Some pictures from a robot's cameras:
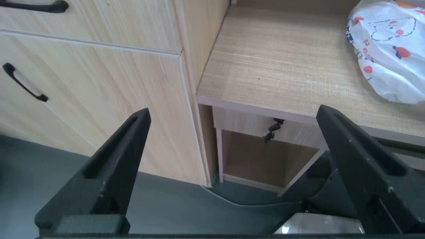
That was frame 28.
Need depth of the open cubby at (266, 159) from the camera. approx. 978 mm
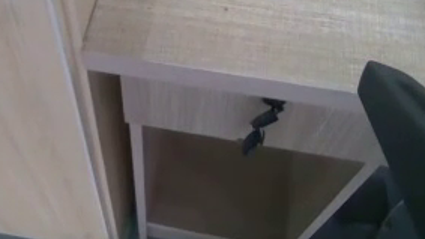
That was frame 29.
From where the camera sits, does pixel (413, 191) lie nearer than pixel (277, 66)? yes
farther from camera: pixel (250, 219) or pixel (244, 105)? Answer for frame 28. pixel (250, 219)
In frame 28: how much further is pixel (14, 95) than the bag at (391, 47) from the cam approx. 251 mm
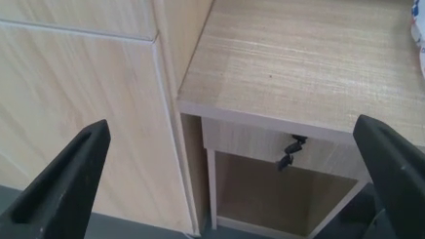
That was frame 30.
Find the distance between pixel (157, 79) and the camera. approx. 389 mm
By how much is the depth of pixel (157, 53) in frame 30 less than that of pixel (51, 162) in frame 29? 247 mm
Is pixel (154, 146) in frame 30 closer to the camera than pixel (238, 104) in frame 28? no
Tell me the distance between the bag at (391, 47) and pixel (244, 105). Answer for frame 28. approx. 268 mm
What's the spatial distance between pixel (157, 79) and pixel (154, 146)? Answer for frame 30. approx. 172 mm
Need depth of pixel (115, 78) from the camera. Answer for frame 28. approx. 427 mm
